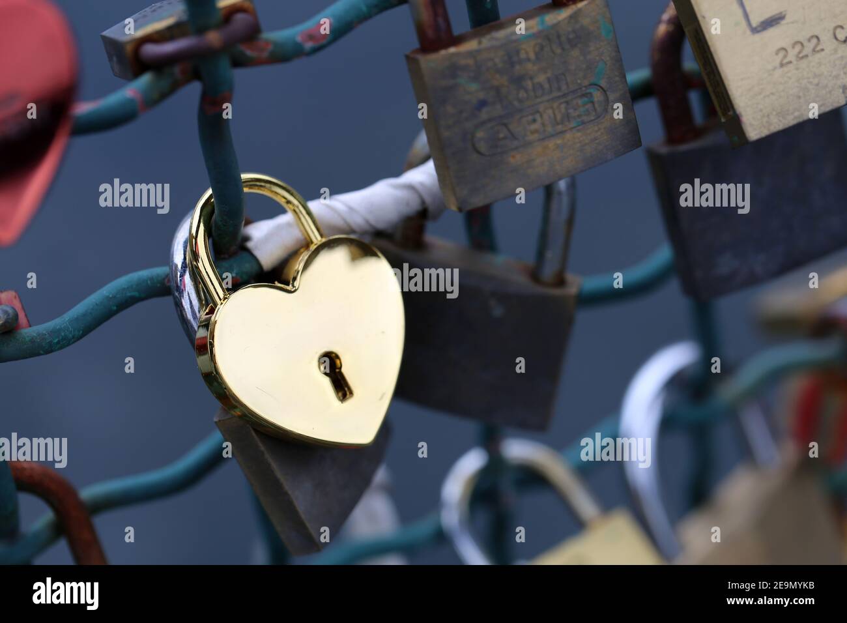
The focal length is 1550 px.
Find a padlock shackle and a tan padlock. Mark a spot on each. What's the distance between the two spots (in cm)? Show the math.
Padlock shackle: pixel (649, 426), depth ≈ 42.1 cm
Tan padlock: pixel (567, 483), depth ≈ 41.5 cm
Gap in the image plane ≈ 2.7 cm
Depth gap = 42.1 − 41.5 = 0.6 cm
Distance = √(gap in the image plane² + depth gap²) = √(2.7² + 0.6²) = 2.8 cm
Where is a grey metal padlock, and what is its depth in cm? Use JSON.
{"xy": [284, 464], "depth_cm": 30.5}
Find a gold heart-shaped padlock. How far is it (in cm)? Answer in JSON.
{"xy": [301, 333], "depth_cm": 29.6}
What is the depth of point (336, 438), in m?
0.300
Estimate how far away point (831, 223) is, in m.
0.358
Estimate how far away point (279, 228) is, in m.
0.306
